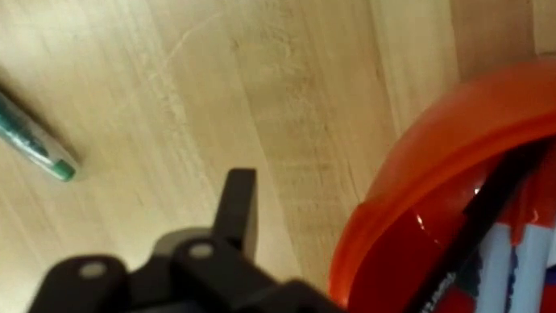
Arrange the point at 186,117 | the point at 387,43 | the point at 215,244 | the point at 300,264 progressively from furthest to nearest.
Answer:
the point at 300,264 → the point at 186,117 → the point at 387,43 → the point at 215,244

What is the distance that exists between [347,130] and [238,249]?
0.112 meters

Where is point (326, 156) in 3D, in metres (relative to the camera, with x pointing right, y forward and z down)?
(0.020, 0.235, 0.000)

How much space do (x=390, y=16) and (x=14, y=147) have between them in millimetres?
157

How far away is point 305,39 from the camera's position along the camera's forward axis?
0.210m

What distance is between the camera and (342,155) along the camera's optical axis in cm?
23.3

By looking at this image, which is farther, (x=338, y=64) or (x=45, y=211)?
(x=45, y=211)

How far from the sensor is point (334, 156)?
234mm

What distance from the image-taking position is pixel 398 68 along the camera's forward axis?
0.210m

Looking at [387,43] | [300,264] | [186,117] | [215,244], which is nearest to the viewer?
[215,244]

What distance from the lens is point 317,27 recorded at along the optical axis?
0.207m

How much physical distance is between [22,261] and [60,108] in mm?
92

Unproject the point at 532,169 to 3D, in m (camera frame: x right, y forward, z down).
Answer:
(0.081, 0.184, 0.004)

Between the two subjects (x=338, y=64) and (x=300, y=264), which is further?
(x=300, y=264)

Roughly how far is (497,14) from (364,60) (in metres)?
0.048

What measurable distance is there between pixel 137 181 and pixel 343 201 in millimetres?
88

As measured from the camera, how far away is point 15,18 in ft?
0.747

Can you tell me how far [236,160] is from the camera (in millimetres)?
242

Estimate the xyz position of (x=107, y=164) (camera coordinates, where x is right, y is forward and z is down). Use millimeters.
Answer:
(-72, 255, 3)

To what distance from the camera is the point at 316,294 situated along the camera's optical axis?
3.73 inches

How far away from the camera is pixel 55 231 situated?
0.921 ft

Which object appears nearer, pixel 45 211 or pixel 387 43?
pixel 387 43
